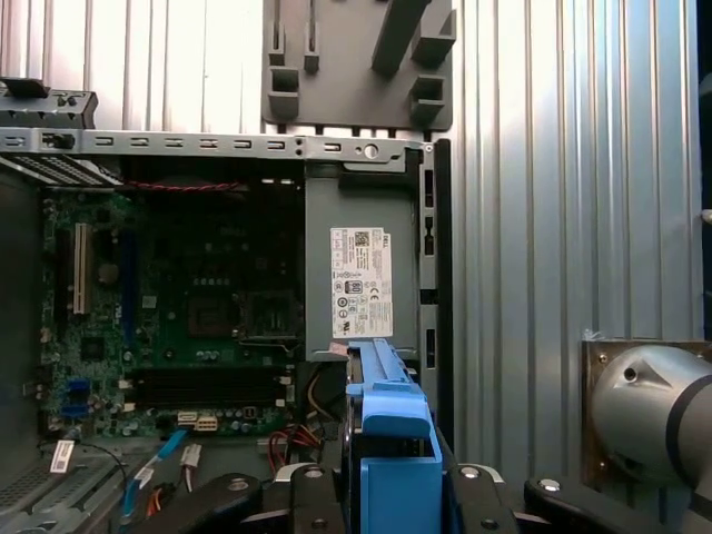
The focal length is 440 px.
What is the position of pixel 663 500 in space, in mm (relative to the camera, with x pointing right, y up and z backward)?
(350, -259, -496)

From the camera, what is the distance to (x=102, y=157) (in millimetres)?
288

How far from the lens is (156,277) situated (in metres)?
0.429

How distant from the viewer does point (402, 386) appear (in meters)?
0.134

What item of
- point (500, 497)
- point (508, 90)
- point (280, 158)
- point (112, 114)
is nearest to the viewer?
point (500, 497)

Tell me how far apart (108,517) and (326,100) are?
42.9cm

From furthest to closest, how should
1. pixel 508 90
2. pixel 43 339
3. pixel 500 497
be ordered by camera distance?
pixel 508 90, pixel 43 339, pixel 500 497

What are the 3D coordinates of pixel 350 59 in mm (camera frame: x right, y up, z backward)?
(-6, 230, -471)

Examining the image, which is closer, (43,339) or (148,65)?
(43,339)

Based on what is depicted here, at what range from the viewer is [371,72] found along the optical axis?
1.554 ft

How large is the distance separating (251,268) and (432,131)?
24.6 cm

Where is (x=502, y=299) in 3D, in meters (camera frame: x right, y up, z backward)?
(0.161, -0.030, -0.485)

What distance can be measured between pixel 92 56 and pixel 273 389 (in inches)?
15.28

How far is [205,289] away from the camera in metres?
0.433

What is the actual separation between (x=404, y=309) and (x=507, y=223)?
23.7cm

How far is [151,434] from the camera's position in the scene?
423 mm

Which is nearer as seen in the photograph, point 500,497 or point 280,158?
point 500,497

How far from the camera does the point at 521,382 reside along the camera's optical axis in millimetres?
484

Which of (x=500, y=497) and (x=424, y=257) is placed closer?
(x=500, y=497)

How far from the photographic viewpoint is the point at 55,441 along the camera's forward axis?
0.412 metres

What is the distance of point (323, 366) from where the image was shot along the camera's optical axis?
0.442m

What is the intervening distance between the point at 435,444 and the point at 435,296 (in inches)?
7.71

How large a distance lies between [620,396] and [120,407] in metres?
0.506
